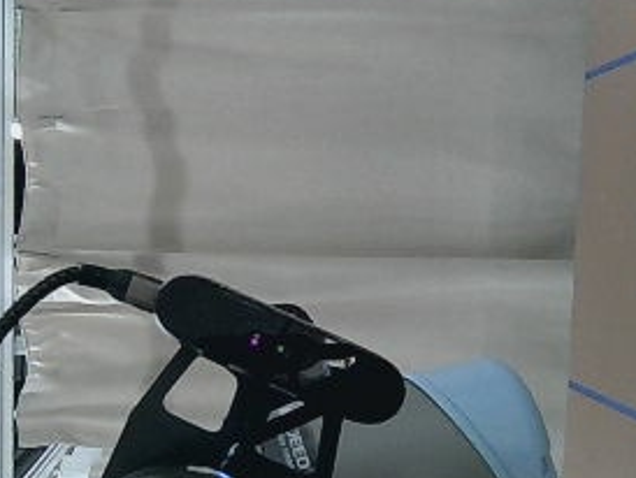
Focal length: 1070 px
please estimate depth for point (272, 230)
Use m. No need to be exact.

The depth is 1.95m.

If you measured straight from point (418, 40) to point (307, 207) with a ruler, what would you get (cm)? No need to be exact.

That's roughly 36cm.

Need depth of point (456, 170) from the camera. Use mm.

1965mm or so.

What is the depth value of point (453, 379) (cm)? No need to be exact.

It's 46cm away.

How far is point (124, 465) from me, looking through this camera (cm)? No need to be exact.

Maybe 35cm.

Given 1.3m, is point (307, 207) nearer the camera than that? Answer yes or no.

No

